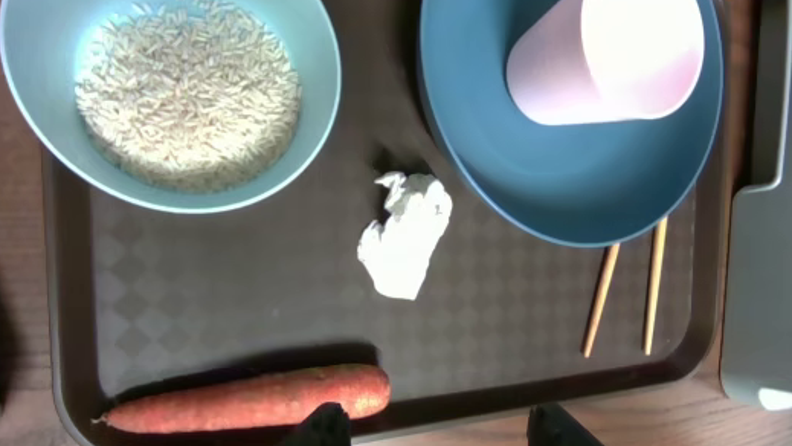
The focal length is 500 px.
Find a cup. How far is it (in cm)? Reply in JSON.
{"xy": [606, 60], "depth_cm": 22.3}
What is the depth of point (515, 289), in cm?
31.3
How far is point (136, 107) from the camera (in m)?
0.213
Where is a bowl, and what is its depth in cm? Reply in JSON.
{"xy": [57, 8], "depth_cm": 19.0}
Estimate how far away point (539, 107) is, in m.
0.276
